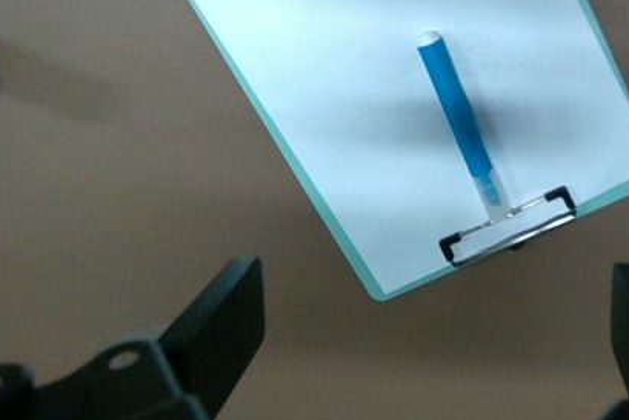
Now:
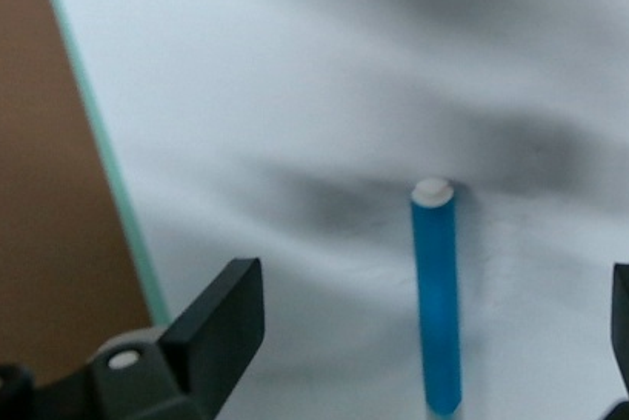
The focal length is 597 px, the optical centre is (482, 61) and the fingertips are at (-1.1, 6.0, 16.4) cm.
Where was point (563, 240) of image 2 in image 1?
[517, 48]
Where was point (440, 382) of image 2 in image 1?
[472, 151]
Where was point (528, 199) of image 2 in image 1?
[486, 29]
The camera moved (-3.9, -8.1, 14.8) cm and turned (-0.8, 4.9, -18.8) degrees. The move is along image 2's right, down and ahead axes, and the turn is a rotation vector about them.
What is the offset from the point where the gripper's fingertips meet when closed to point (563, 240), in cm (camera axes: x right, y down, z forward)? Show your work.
Match in image 1: (517, 48)
Lens distortion: small
Corrected for the turn = (517, 48) rotated by (0.8, -4.9, 18.8) degrees = (470, 43)
Parallax in y = 43 - 240 = -197 px
Pixels from centre = 43 - 61 = -18 px
Depth = (focal length * move down - pixels from centre * move ahead) / parallax = (597 * (-8.1) - (-18) * 14.8) / (-197) = (-4835.7 - (-266.4)) / (-197) = -4569.3 / (-197) = 23.2 cm
Right of the camera = (x - centre x) * depth / focal length = (563 - 482) * 23.2 / 597 = 3.1 cm
Down from the camera = (y - centre y) * depth / focal length = (240 - 61) * 23.2 / 597 = 7.0 cm
From the fingertips = (right, down, depth) - fingertips = (3.1, 7.0, 23.2) - (-1.1, 6.0, 16.4) = (4.2, 1.0, 6.8) cm
Between the fingers? no
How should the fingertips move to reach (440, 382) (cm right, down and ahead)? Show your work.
Match in image 1: (472, 151)
Lens distortion: small
Corrected for the turn = (472, 151) rotated by (0.8, -4.9, 18.8) degrees = (394, 127)
Parallax in y = 127 - 382 = -255 px
Pixels from centre = 127 - 61 = 66 px
Depth = (focal length * move down - pixels from centre * move ahead) / parallax = (597 * (-8.1) - 66 * 14.8) / (-255) = (-4835.7 - 976.8) / (-255) = -5812.5 / (-255) = 22.8 cm
Right of the camera = (x - centre x) * depth / focal length = (440 - 482) * 22.8 / 597 = -1.6 cm
Down from the camera = (y - centre y) * depth / focal length = (382 - 61) * 22.8 / 597 = 12.3 cm
From the fingertips = (right, down, depth) - fingertips = (-1.6, 12.3, 22.8) - (-1.1, 6.0, 16.4) = (-0.5, 6.3, 6.4) cm
Between the fingers? no
